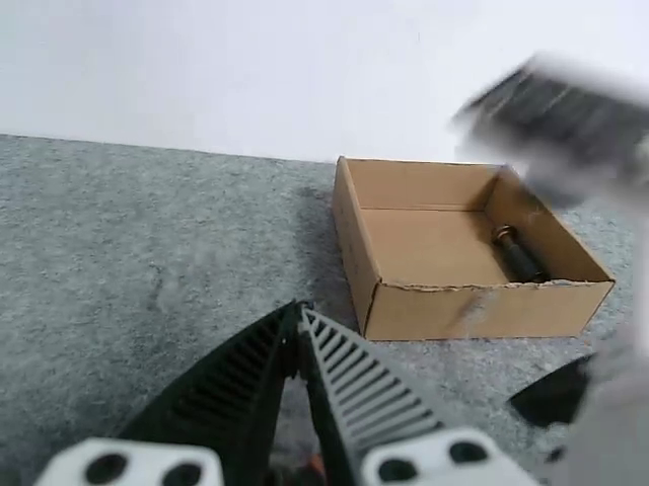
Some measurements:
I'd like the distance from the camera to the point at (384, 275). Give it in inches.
about 13.0 in
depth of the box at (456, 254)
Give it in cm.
about 35.9 cm
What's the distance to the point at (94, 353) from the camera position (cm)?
about 25.2 cm
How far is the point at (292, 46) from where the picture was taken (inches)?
about 15.9 in
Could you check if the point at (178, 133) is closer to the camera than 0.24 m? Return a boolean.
false
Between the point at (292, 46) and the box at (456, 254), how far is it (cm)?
about 22.9 cm
